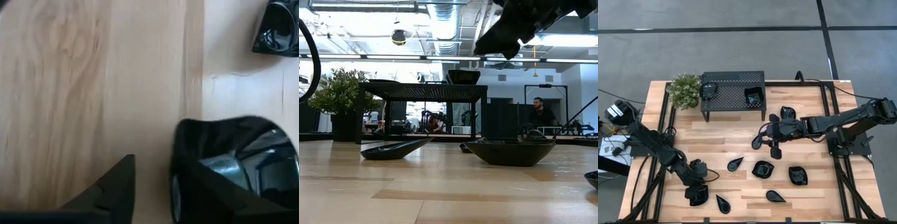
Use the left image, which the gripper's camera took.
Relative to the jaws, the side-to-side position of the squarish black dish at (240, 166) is 3.8 centimetres right.
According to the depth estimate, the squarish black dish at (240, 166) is 10.6 centimetres from the camera.
